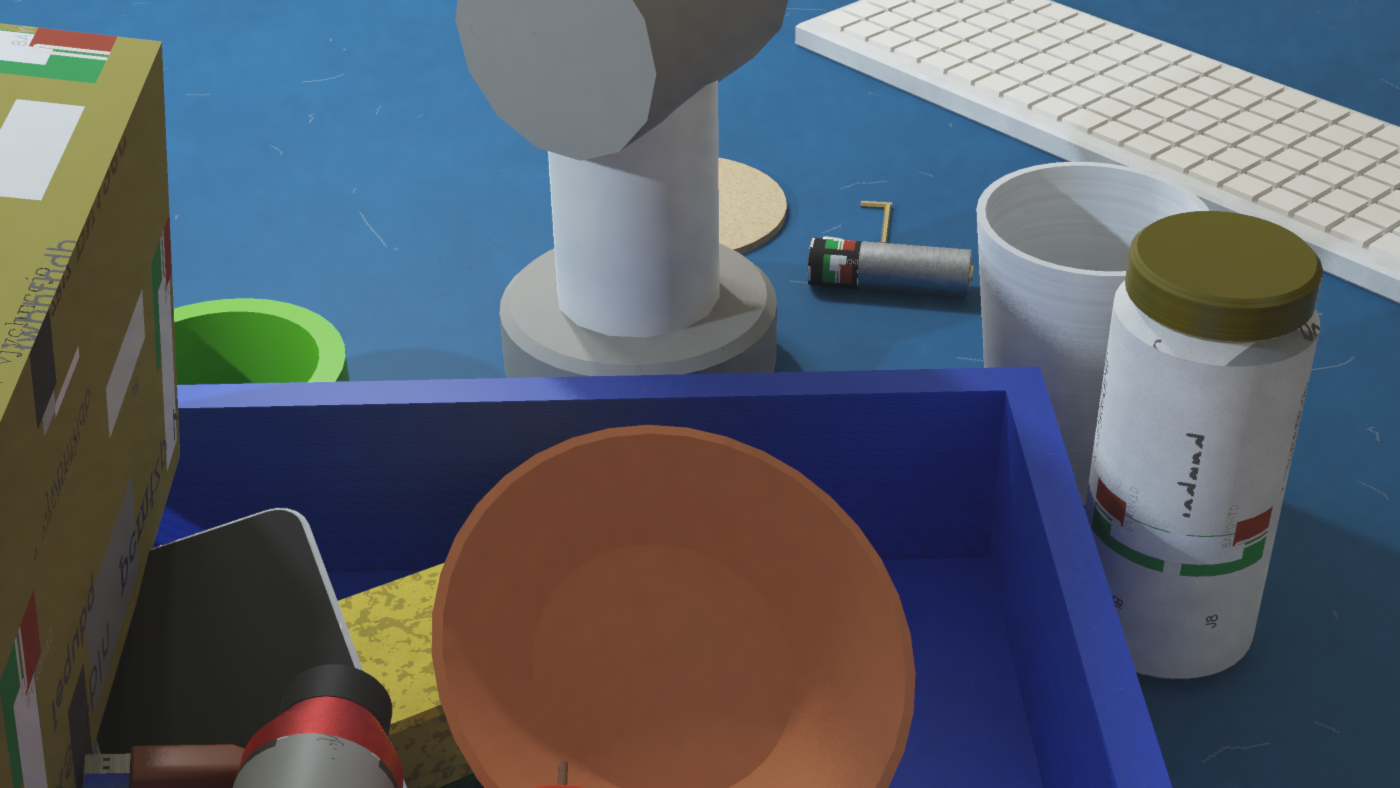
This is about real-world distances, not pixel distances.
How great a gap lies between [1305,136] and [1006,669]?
1.337ft

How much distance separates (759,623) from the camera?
54.1 cm

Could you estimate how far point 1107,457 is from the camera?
1.842ft

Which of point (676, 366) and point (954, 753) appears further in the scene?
point (676, 366)

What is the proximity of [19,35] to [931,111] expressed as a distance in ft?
1.80

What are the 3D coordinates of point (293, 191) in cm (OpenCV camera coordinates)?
(-19.8, -9.9, 88.1)

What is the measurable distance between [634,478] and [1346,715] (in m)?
0.24

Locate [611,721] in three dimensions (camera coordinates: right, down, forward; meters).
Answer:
(-0.025, 0.093, 0.513)

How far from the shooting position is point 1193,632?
575 millimetres

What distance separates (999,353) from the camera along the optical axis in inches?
25.49

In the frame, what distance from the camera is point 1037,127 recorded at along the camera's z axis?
90.1 centimetres

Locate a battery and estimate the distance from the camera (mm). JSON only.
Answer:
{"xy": [890, 267], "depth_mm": 783}

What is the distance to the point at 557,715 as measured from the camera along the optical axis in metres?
0.51

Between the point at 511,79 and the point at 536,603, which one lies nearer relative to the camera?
the point at 536,603

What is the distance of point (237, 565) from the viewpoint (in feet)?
1.80

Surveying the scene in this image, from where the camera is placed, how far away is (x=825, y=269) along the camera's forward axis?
2.587 ft

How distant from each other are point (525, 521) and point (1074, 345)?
0.21m

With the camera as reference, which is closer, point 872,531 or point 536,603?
point 536,603

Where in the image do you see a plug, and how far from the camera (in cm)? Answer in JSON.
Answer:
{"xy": [165, 767], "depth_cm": 48.2}
